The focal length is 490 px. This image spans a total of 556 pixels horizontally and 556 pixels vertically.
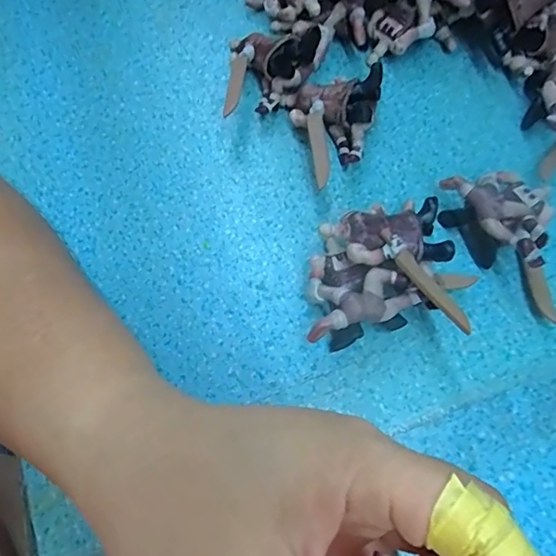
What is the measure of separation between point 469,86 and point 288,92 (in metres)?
0.114

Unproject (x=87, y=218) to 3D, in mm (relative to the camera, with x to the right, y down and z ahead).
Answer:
(-105, -33, 269)

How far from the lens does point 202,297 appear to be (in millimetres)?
251

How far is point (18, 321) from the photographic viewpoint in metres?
0.165

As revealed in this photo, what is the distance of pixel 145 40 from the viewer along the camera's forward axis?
316 mm

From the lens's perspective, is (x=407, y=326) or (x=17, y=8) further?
(x=17, y=8)

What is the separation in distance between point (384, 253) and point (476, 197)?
5.9cm

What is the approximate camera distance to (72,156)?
0.284m

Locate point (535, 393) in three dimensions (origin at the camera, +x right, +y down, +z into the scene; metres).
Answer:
(0.123, 0.055, 0.232)

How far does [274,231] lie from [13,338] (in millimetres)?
143

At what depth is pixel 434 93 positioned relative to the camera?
301 mm

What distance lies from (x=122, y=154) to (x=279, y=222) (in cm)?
10.2

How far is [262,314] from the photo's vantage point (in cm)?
24.8

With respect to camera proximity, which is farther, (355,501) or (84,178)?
(84,178)

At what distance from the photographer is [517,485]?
0.714 feet

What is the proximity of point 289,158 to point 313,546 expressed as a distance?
0.212 m

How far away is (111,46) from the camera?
1.034ft

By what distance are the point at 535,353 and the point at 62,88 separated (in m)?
0.309

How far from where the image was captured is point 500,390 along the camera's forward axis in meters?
0.233

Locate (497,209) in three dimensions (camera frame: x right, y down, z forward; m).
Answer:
(0.107, -0.034, 0.238)

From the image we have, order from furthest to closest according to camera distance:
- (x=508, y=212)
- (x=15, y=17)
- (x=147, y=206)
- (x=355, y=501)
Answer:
(x=15, y=17)
(x=147, y=206)
(x=508, y=212)
(x=355, y=501)

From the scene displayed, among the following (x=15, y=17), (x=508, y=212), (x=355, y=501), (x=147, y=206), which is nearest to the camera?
(x=355, y=501)
